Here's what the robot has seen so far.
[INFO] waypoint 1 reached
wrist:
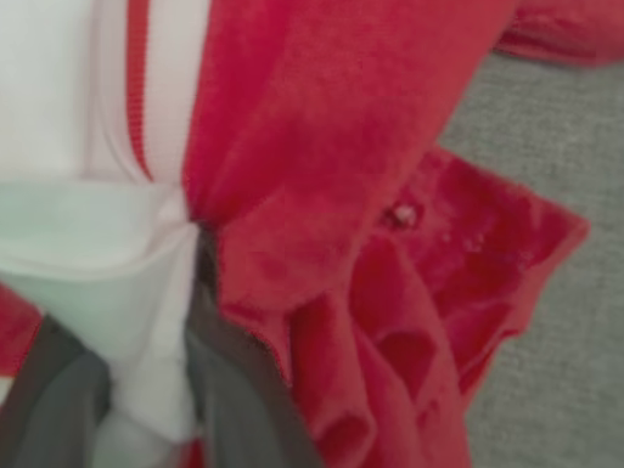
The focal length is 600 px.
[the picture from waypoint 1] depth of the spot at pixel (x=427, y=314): 4.2 inches
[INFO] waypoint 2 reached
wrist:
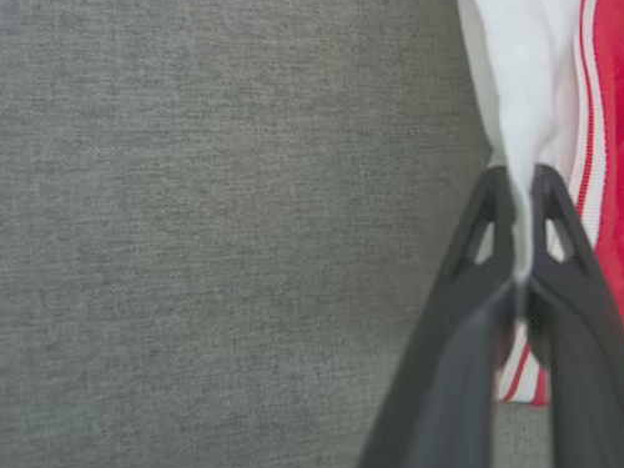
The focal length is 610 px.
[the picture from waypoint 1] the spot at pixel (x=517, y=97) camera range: 4.8 inches
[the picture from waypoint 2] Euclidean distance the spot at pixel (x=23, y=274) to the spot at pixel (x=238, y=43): 3.0 inches
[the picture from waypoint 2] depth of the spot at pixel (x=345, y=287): 7.2 inches
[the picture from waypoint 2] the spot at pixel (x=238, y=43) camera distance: 7.0 inches
